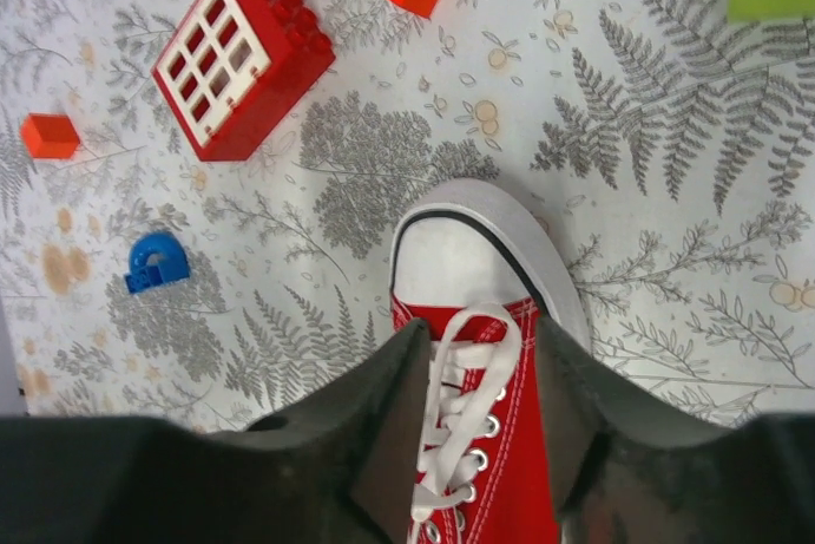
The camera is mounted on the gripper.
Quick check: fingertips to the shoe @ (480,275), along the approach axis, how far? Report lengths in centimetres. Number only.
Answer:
5.0
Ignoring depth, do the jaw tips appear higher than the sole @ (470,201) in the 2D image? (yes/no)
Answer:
No.
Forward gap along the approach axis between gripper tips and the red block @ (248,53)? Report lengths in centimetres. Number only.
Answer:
16.8
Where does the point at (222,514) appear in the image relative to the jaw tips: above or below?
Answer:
Below.
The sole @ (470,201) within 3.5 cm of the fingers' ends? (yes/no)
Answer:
No.
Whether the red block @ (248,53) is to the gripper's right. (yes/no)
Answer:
No.
